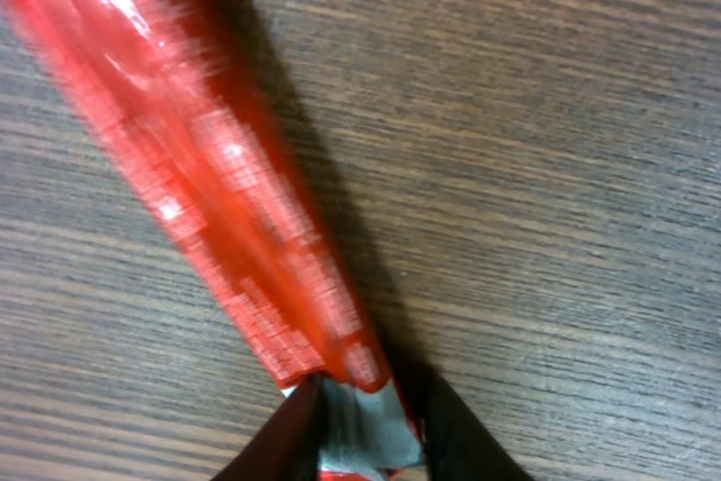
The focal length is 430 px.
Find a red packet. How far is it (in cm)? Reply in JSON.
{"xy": [140, 55], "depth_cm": 6.8}
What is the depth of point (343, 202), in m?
0.08
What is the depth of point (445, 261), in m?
0.08
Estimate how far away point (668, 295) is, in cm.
8.3
